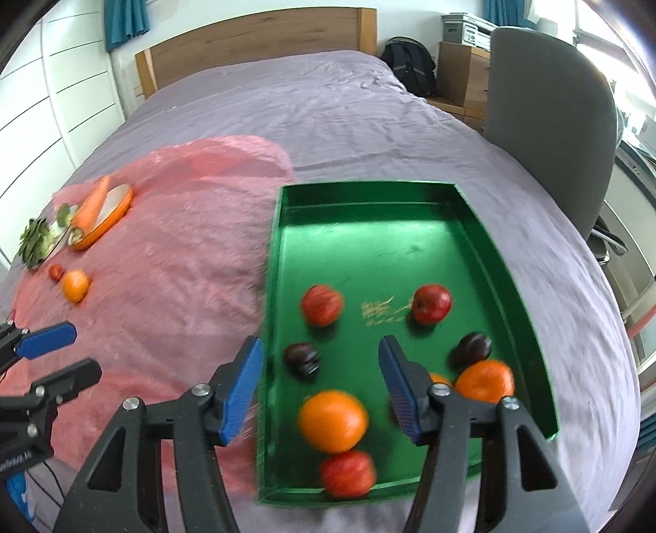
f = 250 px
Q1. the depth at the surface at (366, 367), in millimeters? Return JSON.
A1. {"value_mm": 177}

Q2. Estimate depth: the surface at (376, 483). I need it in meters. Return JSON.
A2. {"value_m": 0.122}

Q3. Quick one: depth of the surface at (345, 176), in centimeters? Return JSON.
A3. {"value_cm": 33.4}

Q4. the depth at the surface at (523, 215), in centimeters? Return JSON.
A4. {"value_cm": 26.5}

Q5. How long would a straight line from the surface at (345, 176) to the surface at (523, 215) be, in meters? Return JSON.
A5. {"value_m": 0.268}

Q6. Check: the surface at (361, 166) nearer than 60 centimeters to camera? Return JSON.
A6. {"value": true}

